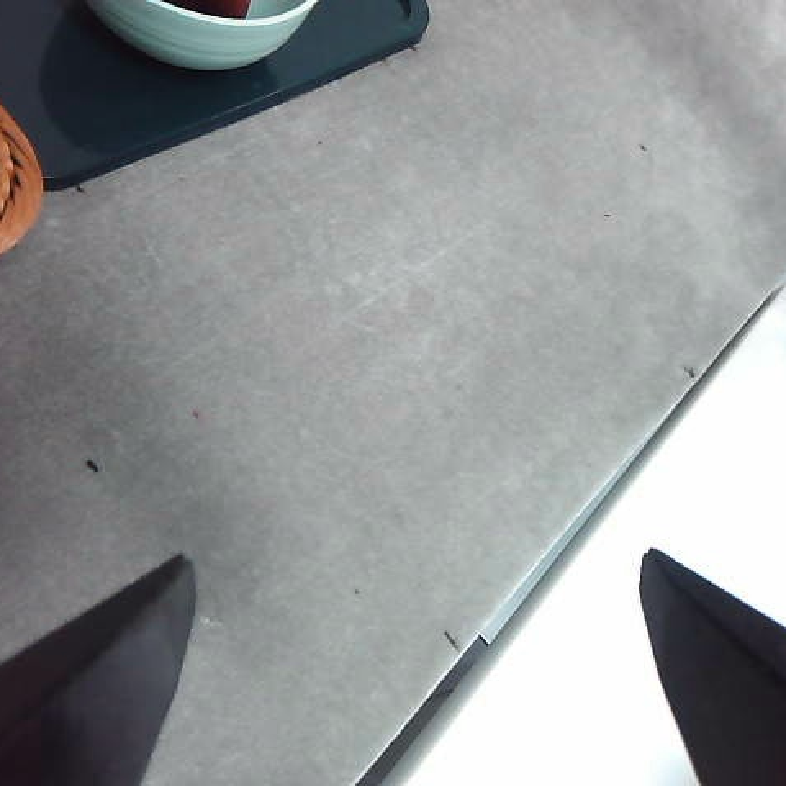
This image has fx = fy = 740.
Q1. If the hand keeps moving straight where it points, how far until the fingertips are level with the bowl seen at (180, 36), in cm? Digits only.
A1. 23.9

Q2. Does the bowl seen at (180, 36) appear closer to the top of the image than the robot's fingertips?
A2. yes

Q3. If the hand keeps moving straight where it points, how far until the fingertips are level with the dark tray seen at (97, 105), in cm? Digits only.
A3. 25.1

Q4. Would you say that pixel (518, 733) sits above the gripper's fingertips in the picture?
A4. no

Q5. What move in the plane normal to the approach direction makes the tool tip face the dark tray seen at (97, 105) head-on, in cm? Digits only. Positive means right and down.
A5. [-14.5, -7.5]

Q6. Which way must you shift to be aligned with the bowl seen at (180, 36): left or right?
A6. left

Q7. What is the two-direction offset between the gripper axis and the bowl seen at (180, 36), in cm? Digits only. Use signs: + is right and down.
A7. [-10.1, -10.1]

